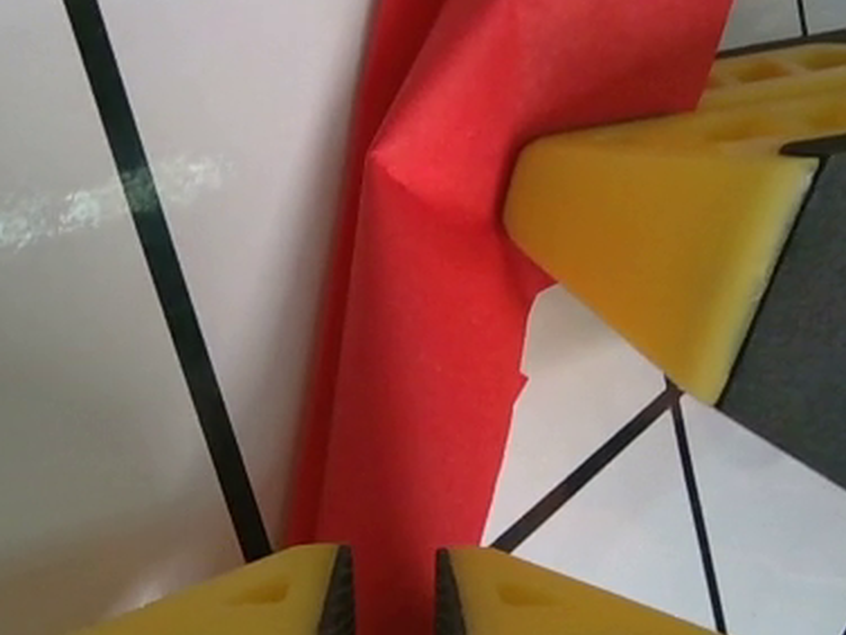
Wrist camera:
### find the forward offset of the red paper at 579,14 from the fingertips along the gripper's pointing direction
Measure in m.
0.051

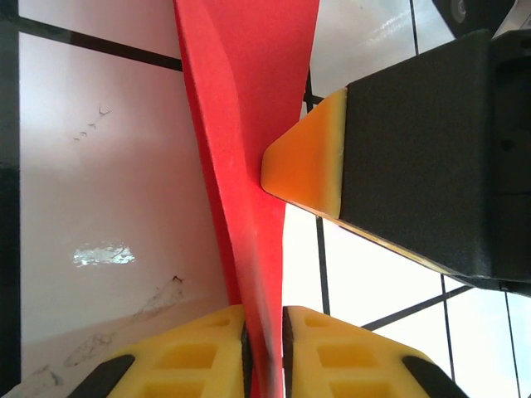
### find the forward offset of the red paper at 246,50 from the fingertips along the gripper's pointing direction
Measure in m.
0.058

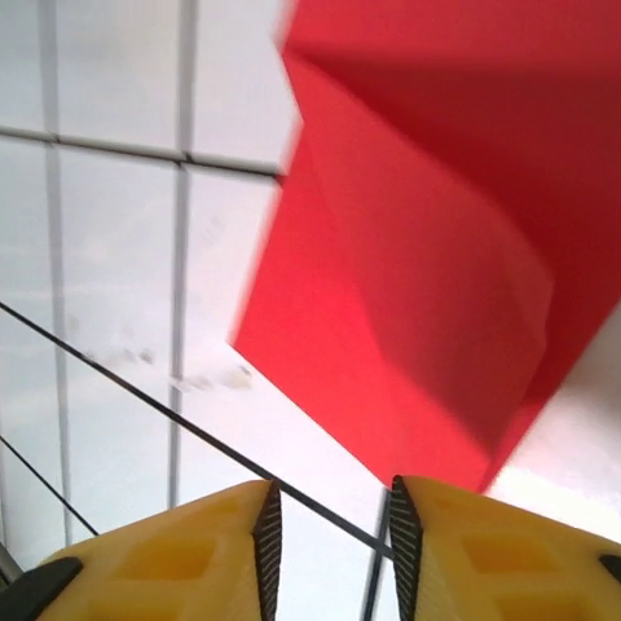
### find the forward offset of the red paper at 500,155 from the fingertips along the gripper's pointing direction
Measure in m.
0.046

